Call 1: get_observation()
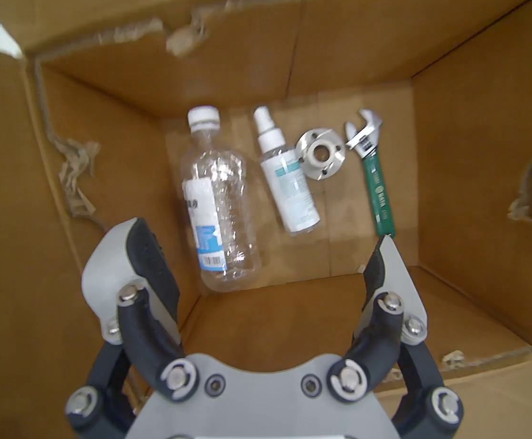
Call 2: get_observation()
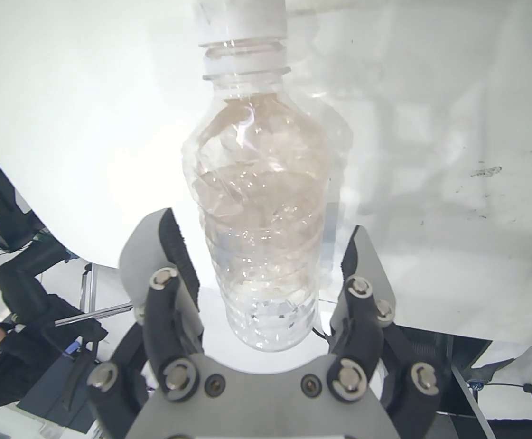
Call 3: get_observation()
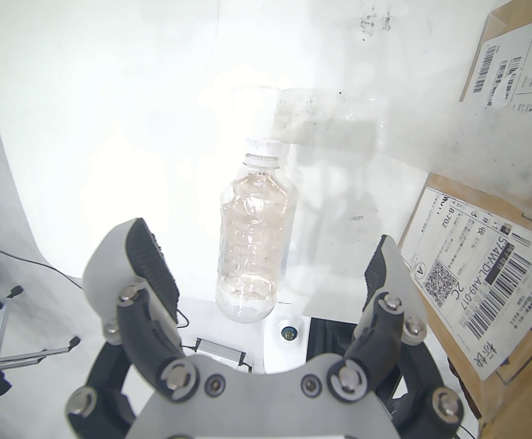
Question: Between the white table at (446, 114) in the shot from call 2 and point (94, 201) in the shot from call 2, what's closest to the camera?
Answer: Measured from the camera, the closer of the white table at (446, 114) in the shot from call 2 and point (94, 201) in the shot from call 2 is the white table at (446, 114) in the shot from call 2.

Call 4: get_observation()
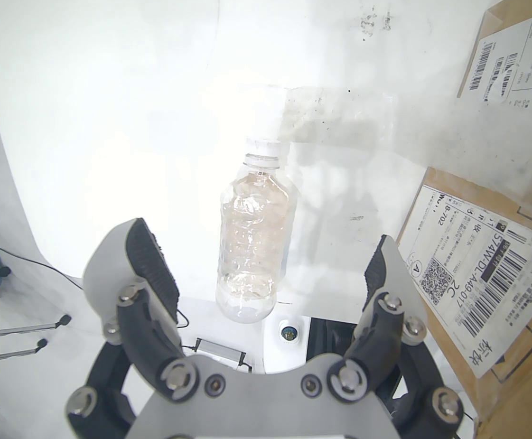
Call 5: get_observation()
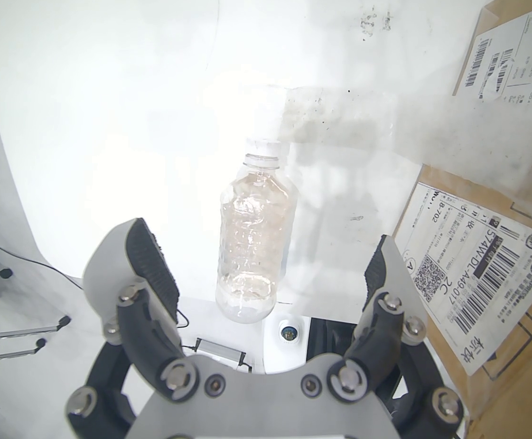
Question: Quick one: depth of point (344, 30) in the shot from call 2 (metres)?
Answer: The camera sees point (344, 30) in the shot from call 2 at a depth of 0.089 metres.

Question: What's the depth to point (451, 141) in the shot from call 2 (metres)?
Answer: Point (451, 141) in the shot from call 2 has a depth from the camera of 0.102 metres.

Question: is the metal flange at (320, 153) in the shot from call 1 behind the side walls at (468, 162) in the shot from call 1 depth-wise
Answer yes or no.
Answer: Yes

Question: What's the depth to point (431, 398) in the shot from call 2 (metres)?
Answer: Seen from the camera, point (431, 398) in the shot from call 2 lies at a depth of 0.059 metres.

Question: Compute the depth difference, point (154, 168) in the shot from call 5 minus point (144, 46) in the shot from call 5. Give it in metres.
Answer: Measured from the camera, point (154, 168) in the shot from call 5 sits behind point (144, 46) in the shot from call 5 by 0.046 metres.

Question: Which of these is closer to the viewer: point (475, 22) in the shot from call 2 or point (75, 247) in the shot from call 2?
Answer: In the depth comparison of point (475, 22) in the shot from call 2 and point (75, 247) in the shot from call 2, the closer one is point (475, 22) in the shot from call 2.

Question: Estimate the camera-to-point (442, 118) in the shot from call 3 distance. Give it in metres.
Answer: Point (442, 118) in the shot from call 3 lies at roughly 0.185 metres from the camera.

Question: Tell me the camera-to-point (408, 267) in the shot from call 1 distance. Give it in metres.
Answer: The camera sees point (408, 267) in the shot from call 1 at a depth of 0.286 metres.

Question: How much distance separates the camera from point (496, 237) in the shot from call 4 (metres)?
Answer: The camera is separated from point (496, 237) in the shot from call 4 by 0.127 metres.

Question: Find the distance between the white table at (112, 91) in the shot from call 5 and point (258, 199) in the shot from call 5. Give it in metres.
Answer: distance from the white table at (112, 91) in the shot from call 5 to point (258, 199) in the shot from call 5 is roughly 0.184 metres

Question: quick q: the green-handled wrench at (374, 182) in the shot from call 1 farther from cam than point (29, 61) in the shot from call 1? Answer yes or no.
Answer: Yes

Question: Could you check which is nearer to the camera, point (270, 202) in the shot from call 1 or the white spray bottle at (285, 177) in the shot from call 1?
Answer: Between point (270, 202) in the shot from call 1 and the white spray bottle at (285, 177) in the shot from call 1, the lens is nearest to the white spray bottle at (285, 177) in the shot from call 1.

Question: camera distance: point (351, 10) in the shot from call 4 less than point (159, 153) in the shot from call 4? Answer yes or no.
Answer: Yes

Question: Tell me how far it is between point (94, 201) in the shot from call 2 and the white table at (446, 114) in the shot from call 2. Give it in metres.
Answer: A straight line from point (94, 201) in the shot from call 2 to the white table at (446, 114) in the shot from call 2 would be 0.273 metres long.

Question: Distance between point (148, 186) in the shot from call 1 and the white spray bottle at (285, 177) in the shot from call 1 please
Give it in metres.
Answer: The segment joining point (148, 186) in the shot from call 1 and the white spray bottle at (285, 177) in the shot from call 1 has a length of 0.135 metres.

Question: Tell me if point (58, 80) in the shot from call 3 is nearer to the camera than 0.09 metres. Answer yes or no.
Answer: No

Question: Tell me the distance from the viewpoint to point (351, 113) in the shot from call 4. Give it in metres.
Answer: The camera is separated from point (351, 113) in the shot from call 4 by 0.199 metres.

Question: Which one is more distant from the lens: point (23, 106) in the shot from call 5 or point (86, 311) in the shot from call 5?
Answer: Seen from the camera, of point (23, 106) in the shot from call 5 and point (86, 311) in the shot from call 5 the further one is point (86, 311) in the shot from call 5.

